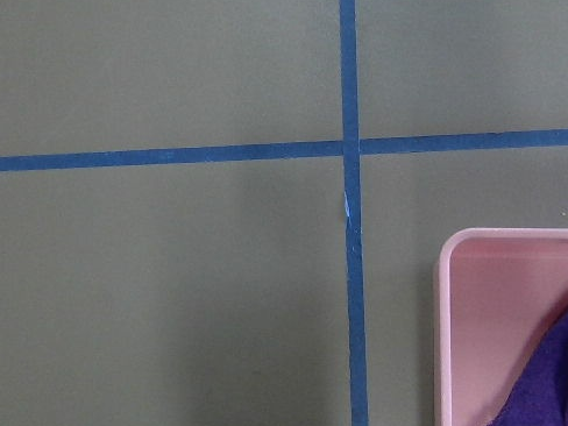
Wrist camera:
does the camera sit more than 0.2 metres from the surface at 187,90 yes
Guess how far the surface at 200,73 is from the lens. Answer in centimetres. about 35.9 centimetres
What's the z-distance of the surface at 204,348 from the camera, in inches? about 13.6 inches
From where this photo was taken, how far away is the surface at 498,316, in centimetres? about 31.6 centimetres
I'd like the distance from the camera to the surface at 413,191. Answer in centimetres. about 33.2 centimetres
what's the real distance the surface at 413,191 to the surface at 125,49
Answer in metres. about 0.214 metres
